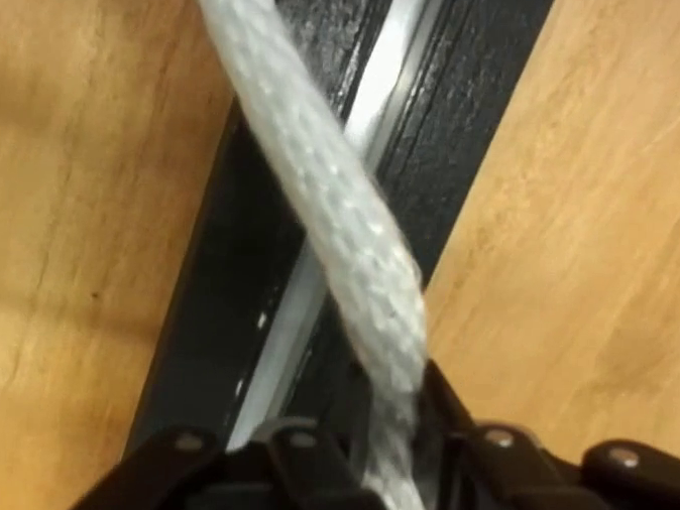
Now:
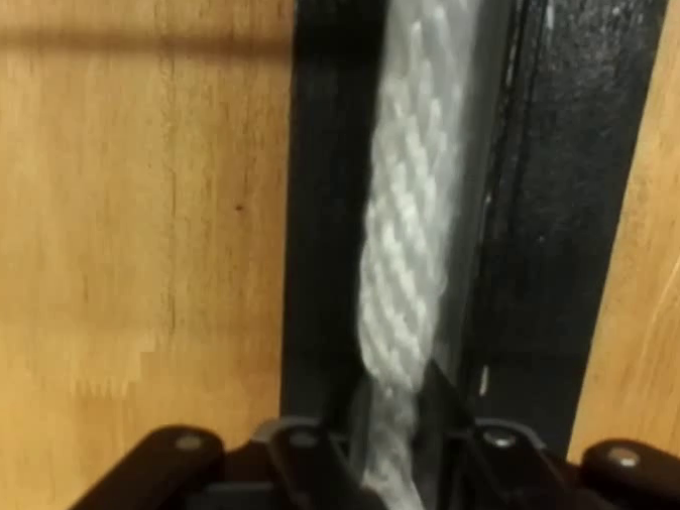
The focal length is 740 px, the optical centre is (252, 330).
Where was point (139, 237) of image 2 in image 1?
[3, 298]
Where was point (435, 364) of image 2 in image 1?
moved
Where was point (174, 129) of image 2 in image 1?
[57, 222]
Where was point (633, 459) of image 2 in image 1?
on the gripper
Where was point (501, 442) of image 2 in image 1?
on the gripper
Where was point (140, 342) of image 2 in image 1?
out of view
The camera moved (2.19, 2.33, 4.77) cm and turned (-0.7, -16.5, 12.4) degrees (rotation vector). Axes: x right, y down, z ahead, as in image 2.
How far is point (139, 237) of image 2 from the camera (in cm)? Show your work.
In image 1: (3, 298)
Lens distortion: small
Corrected for the turn = (3, 298) rotated by (0.7, 16.5, -12.4) degrees = (221, 320)
Shift in y = 320 - 237 = 83 px
Pixels from centre = 320 - 330 = -10 px
Depth = (focal length * move down - pixels from centre * move ahead) / shift = (740 * 2.33 - (-10) * 4.77) / 83 = (1724.2 - (-47.7)) / 83 = 1771.9 / 83 = 21.3 cm
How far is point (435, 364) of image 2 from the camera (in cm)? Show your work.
In image 1: it moved, so can't triangulate
Depth by eye: about 15.6 cm
